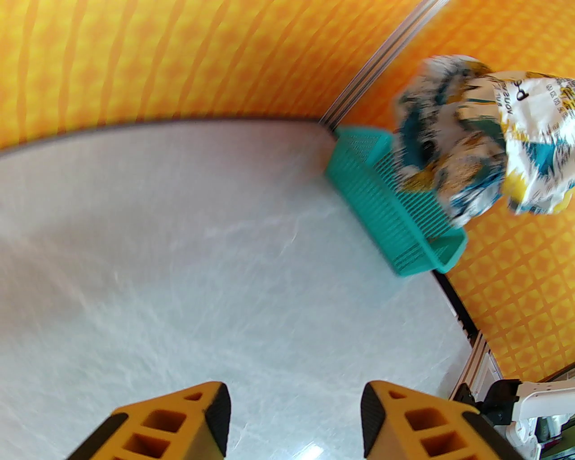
The depth of the surface at column 270, row 218 is 47.0 cm.
Checking the surface at column 153, row 431 against the surface at column 472, row 360, the one with less depth is the surface at column 153, row 431.
Along the camera's viewing axis, the surface at column 377, row 118 is 71.1 cm out.
